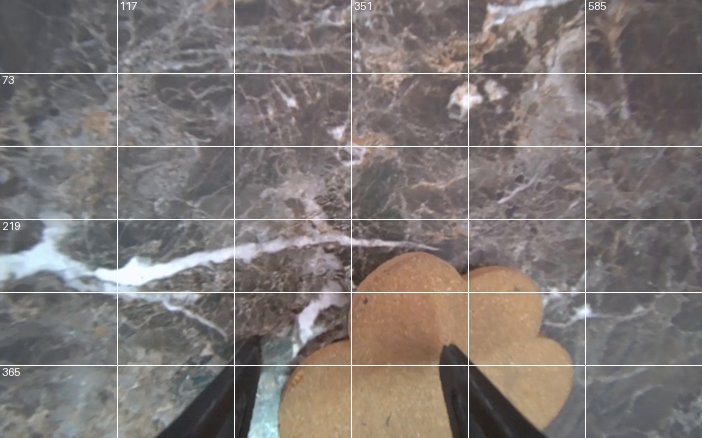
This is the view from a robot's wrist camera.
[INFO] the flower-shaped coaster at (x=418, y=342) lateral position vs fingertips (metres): right by 0.03
